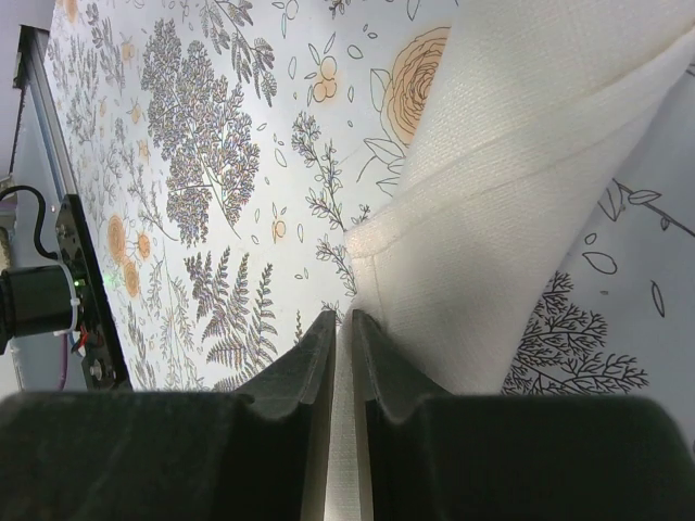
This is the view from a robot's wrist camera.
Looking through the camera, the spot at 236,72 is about 0.213 meters away.
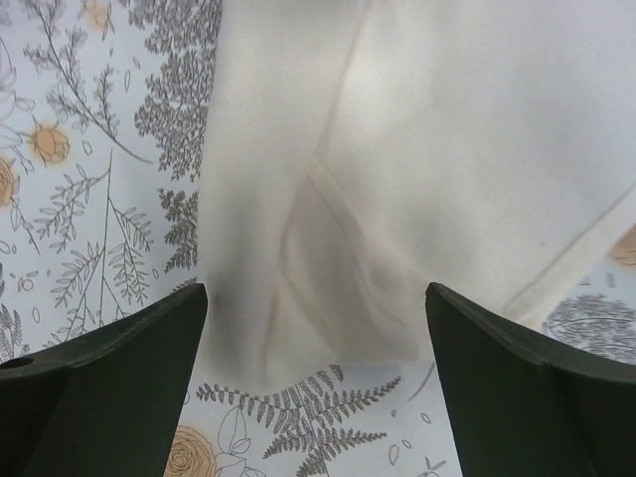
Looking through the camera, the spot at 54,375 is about 0.065 meters away.
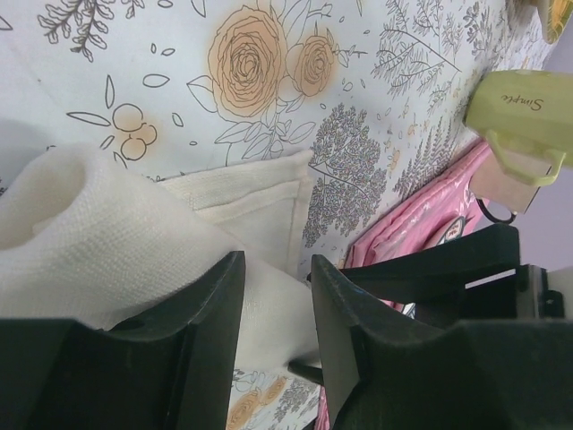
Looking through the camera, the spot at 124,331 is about 0.070 meters away.
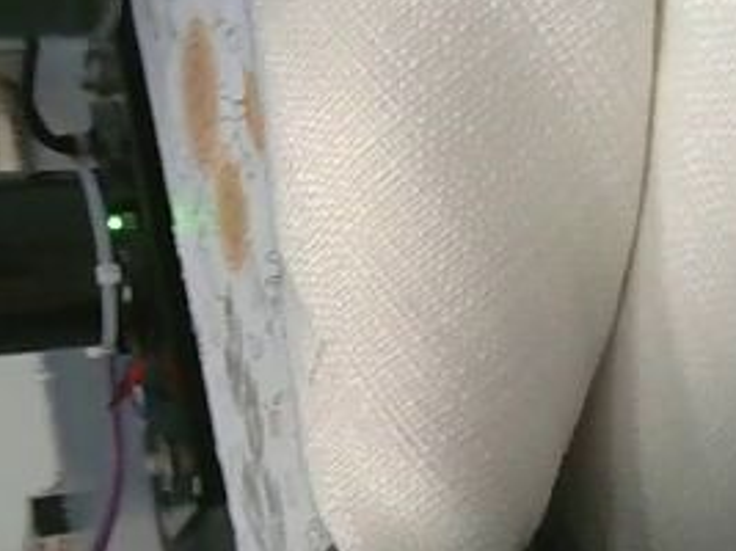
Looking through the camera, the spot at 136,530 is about 0.490 meters away.
